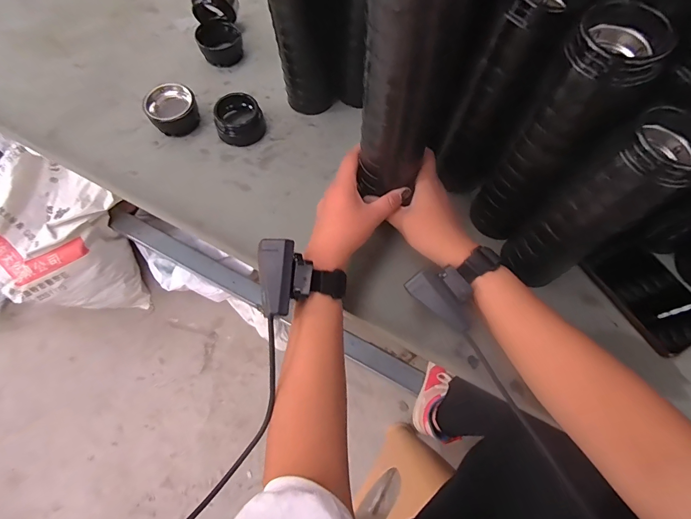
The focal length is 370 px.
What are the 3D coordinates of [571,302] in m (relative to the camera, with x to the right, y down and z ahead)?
(0.249, 0.047, 0.407)

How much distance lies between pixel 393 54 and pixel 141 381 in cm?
104.7

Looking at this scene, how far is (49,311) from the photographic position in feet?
3.38

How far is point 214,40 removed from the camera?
52.4 centimetres

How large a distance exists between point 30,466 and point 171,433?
334mm

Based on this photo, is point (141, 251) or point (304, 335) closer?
point (304, 335)

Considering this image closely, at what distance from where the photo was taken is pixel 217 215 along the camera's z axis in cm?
44.4

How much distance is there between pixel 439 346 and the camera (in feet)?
1.28

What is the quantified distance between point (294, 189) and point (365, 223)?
0.14 m

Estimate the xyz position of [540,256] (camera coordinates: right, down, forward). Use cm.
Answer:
(19.2, -0.3, 36.5)

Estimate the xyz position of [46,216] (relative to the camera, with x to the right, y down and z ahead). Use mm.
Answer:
(-782, -111, 966)

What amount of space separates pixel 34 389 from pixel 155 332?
0.34 m

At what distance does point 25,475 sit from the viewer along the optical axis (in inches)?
35.84

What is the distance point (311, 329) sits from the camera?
0.34 metres

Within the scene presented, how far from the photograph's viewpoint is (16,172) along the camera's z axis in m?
0.92

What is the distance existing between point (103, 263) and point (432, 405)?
2.958 feet

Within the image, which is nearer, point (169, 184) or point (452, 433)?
point (169, 184)

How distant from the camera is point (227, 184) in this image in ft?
1.52

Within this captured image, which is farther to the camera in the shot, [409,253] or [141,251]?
[141,251]

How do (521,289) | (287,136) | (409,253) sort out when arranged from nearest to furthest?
(521,289) < (409,253) < (287,136)

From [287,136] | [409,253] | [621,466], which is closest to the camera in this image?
[621,466]

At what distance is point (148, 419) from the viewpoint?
967mm

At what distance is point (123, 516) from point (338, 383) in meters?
0.97
